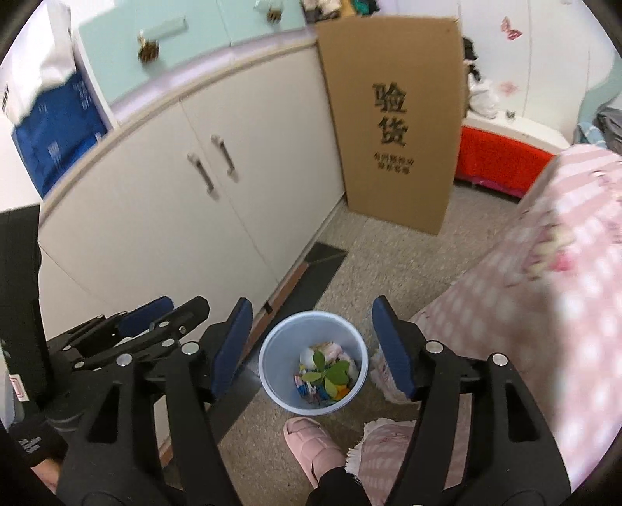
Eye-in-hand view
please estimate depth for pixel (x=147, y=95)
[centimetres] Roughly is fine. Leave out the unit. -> 37
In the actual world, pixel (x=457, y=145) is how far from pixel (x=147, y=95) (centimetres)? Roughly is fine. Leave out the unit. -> 87
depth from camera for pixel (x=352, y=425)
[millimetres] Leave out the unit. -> 549
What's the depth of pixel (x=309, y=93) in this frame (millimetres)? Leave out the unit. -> 664
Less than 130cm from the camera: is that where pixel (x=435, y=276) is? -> Yes.
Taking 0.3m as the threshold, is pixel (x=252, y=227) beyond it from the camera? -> Yes.
